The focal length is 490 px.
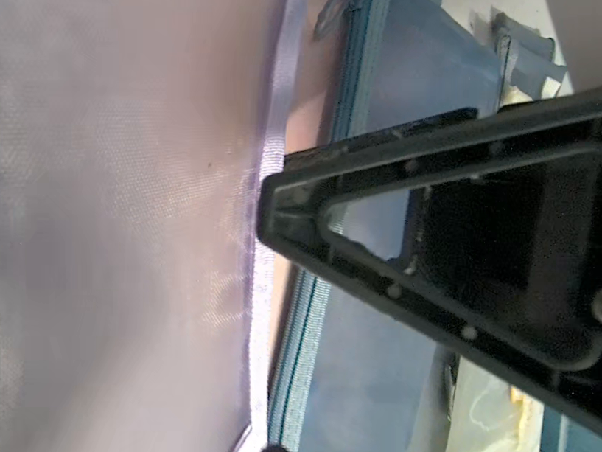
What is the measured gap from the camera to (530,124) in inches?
5.07

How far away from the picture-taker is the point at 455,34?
29.5 centimetres

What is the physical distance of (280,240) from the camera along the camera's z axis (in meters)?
0.138

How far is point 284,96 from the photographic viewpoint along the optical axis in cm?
18.8

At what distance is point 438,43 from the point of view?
0.284 meters

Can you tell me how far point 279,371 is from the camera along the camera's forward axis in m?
0.215
